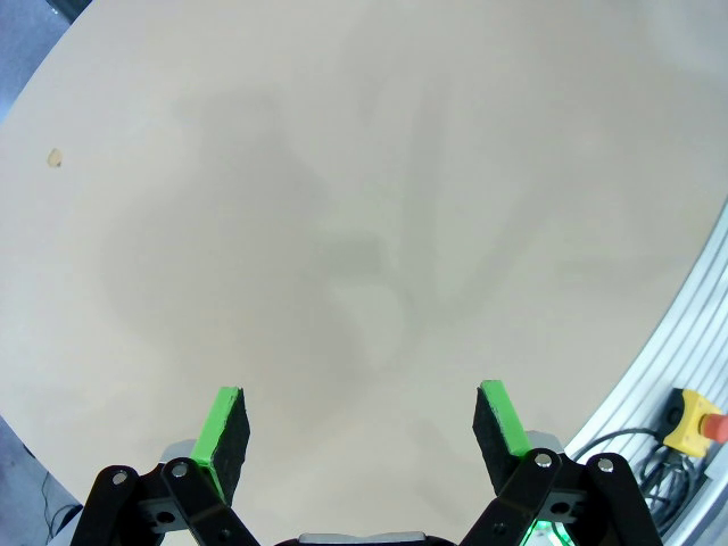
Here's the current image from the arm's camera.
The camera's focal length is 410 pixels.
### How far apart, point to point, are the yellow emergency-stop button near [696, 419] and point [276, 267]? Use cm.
around 54.5 cm

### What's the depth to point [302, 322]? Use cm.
around 29.4 cm

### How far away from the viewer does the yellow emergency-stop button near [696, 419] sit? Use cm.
around 39.3 cm

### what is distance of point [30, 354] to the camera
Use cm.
around 29.0 cm

